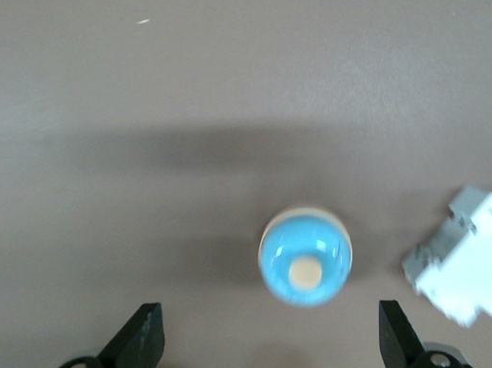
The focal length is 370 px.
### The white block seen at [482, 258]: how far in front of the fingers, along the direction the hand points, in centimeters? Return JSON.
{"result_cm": 5.7}

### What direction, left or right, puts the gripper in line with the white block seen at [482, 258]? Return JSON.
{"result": "right"}

